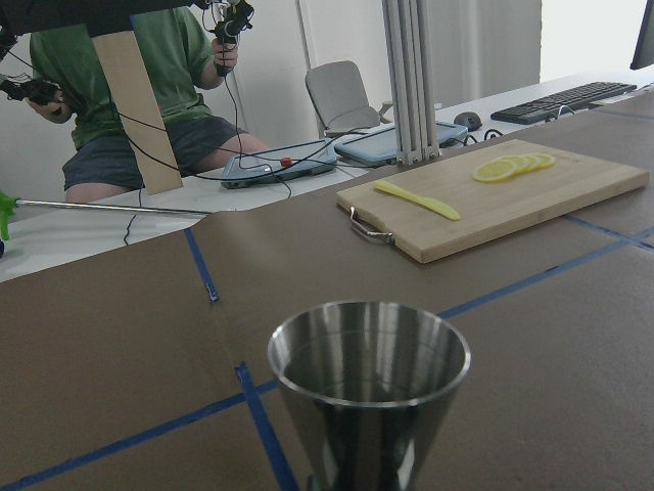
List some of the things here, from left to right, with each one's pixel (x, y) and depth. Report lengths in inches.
- gray office chair: [336, 91]; 91.3 in
- yellow knife: [434, 205]; 23.0 in
- black computer mouse: [470, 120]; 51.7 in
- wooden cutting board: [487, 212]; 21.7 in
- lemon slice: [501, 169]; 25.5 in
- lemon slice: [520, 161]; 25.8 in
- lemon slice: [530, 162]; 25.6 in
- black keyboard: [546, 107]; 52.1 in
- lemon slice: [546, 161]; 25.8 in
- black computer monitor: [644, 51]; 40.2 in

